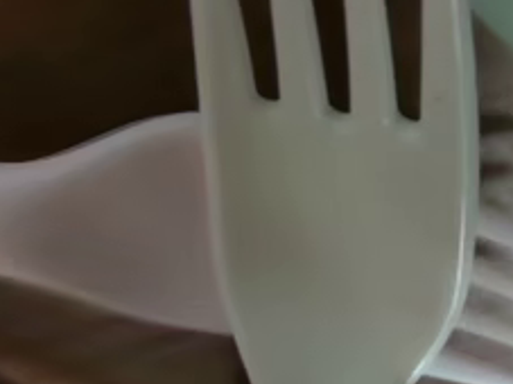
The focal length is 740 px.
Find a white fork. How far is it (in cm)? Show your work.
Location: (340, 188)
Edge pixels: (213, 221), (476, 197)
Span in pixels = √((476 - 213)² + (221 - 197)²) = 264 px
True span ≈ 2.6 cm
Depth = focal length · true span / span in pixels = 740 · 2.6 / 264 = 7.3 cm
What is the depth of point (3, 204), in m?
0.080
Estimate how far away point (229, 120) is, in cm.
7.1
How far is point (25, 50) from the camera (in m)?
0.073
